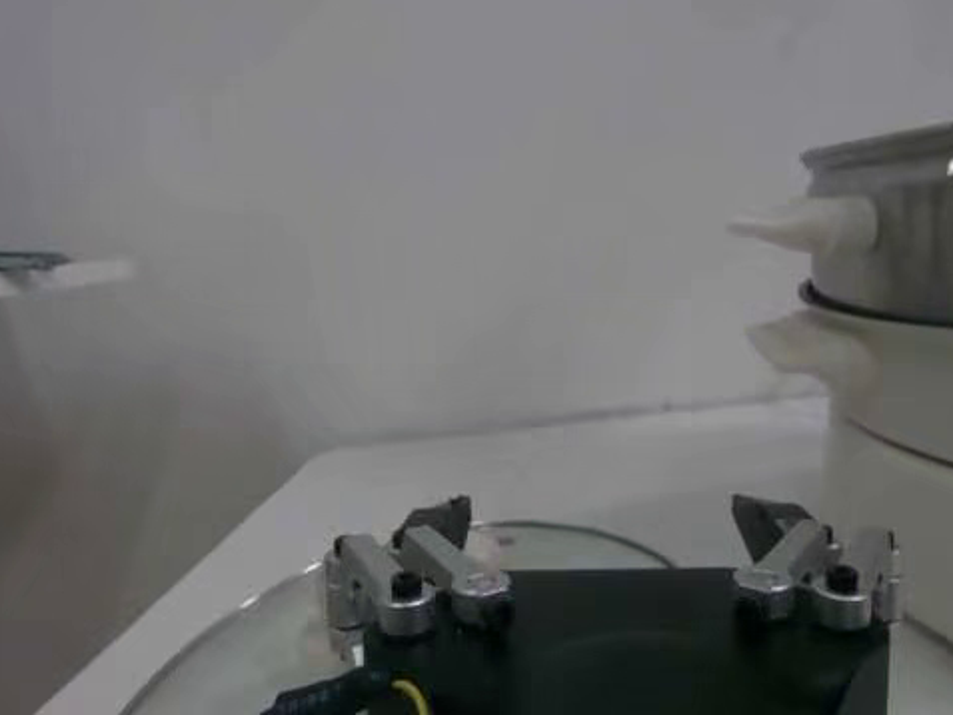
Is the breadth of the handle seen at [824, 226] smaller than 4 centimetres? Answer yes or no.
Answer:
yes
